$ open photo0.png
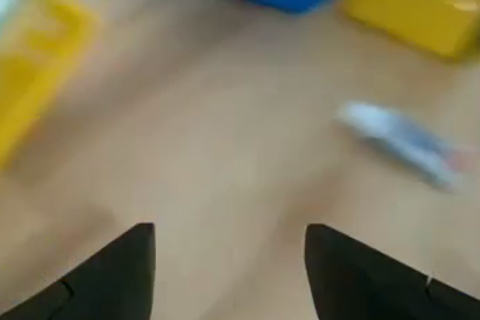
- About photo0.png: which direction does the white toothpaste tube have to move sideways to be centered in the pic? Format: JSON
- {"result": "left"}
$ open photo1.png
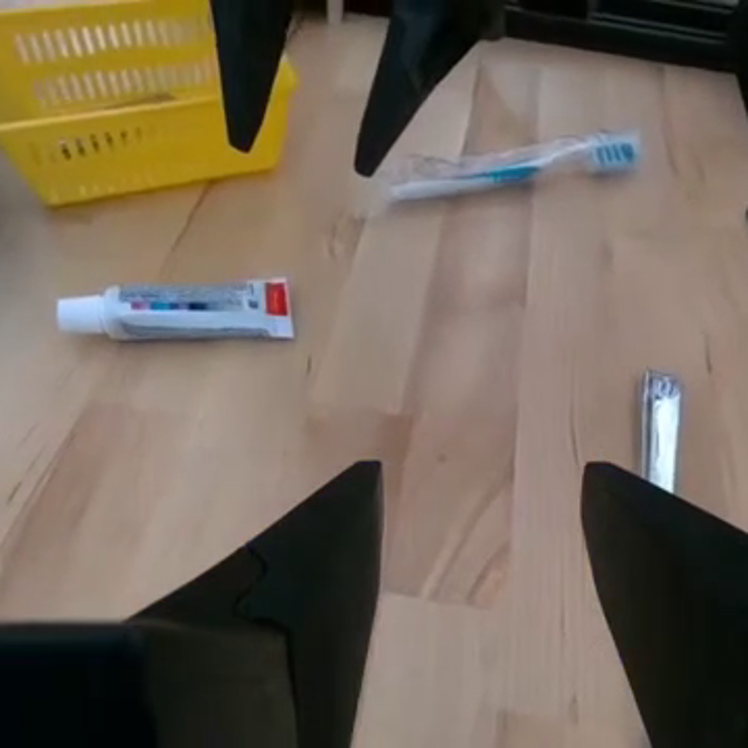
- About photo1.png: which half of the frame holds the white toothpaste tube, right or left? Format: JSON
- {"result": "left"}
